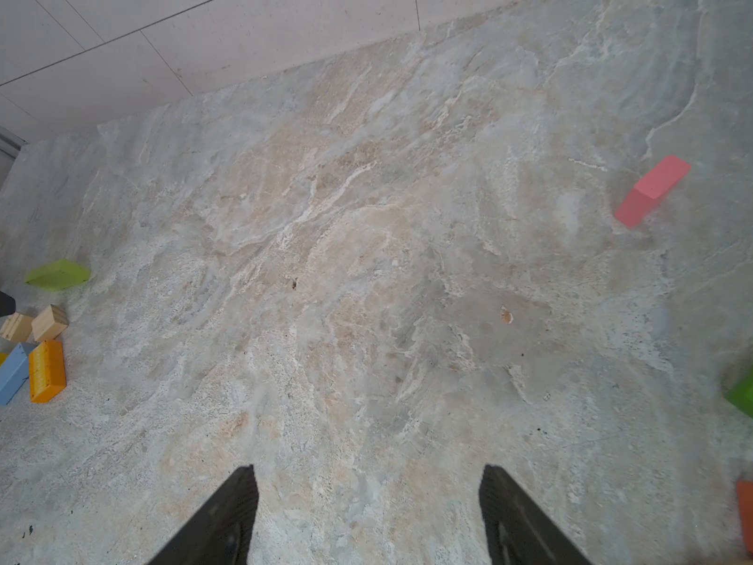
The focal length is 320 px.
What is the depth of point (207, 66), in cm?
42.6
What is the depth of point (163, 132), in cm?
43.5
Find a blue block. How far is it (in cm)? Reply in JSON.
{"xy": [11, 375], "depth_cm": 35.0}
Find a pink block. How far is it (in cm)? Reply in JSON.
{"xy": [651, 189], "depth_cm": 19.2}
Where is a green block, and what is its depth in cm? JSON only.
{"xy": [60, 273], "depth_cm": 36.1}
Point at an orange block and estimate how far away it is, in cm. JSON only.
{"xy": [45, 359], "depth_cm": 34.1}
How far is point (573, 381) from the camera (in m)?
0.200
